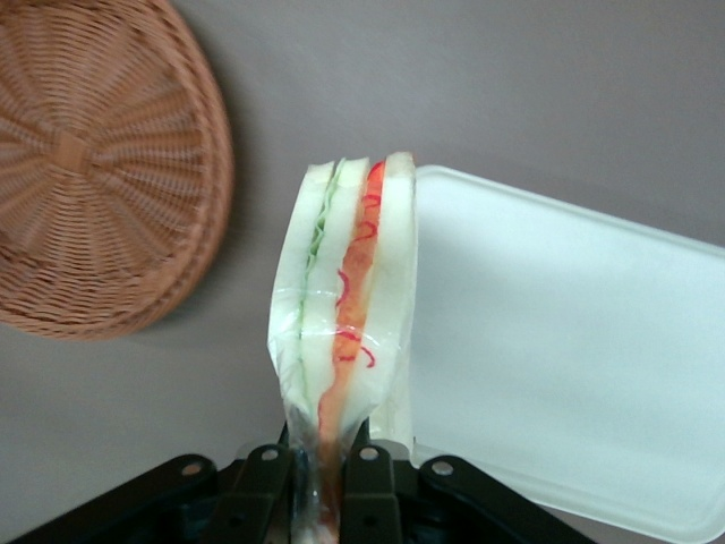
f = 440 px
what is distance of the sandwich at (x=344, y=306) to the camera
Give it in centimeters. Approx. 14.1 cm
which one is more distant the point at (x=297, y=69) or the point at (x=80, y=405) The point at (x=80, y=405)
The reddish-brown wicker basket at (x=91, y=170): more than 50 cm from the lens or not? Nope
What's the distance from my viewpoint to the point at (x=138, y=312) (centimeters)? Approx. 34.5 cm
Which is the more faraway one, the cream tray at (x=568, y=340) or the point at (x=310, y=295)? The cream tray at (x=568, y=340)
